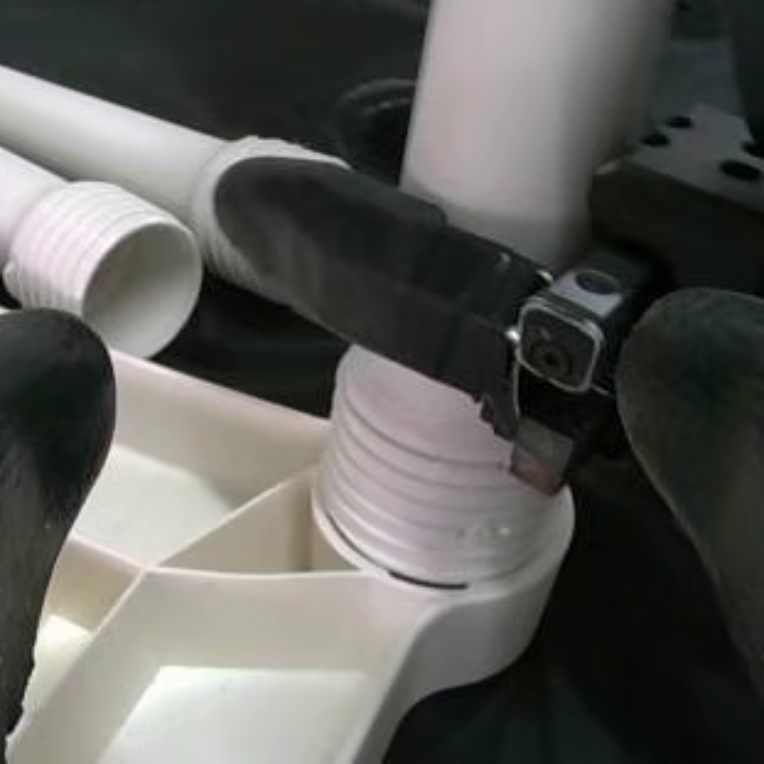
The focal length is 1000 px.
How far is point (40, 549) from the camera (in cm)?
8.1
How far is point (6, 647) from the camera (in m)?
0.072
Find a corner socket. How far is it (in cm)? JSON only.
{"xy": [438, 539], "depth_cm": 18.9}
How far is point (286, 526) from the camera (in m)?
0.210
